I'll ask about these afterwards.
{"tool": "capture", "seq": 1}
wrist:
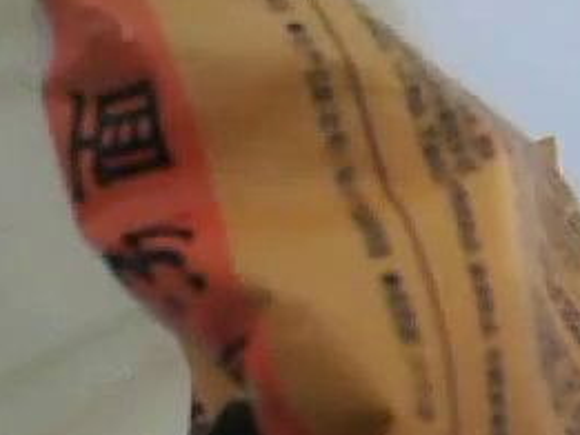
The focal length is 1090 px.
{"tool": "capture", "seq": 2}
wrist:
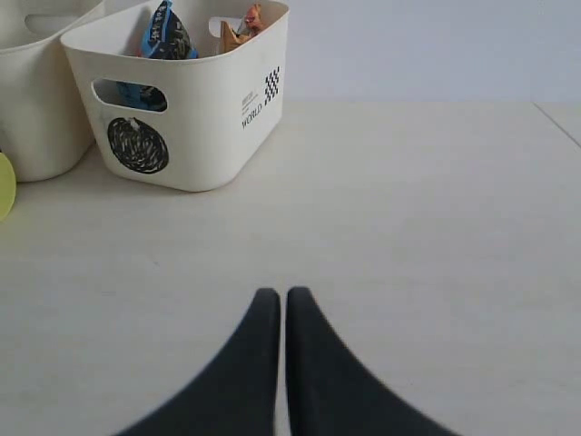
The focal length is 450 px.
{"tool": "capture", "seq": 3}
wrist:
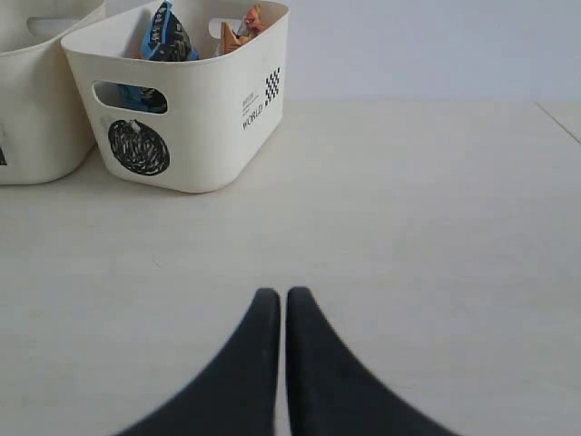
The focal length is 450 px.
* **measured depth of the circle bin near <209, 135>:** 16.7 in
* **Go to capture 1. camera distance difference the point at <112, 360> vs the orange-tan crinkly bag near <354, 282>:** 14.9 in
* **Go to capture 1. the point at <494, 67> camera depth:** 17.1 in
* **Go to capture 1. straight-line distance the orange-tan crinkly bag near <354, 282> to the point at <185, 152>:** 0.6 in
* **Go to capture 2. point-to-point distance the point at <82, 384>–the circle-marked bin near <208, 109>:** 9.5 in
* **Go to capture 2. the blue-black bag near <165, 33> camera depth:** 19.7 in
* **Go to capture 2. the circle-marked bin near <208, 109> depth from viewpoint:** 16.1 in
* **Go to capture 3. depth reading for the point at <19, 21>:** 23.5 in
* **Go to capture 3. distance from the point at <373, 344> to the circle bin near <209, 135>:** 9.3 in
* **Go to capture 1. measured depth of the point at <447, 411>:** 3.1 in
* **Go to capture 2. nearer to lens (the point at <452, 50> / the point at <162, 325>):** the point at <162, 325>
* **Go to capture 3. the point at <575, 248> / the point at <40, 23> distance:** 26.8 in
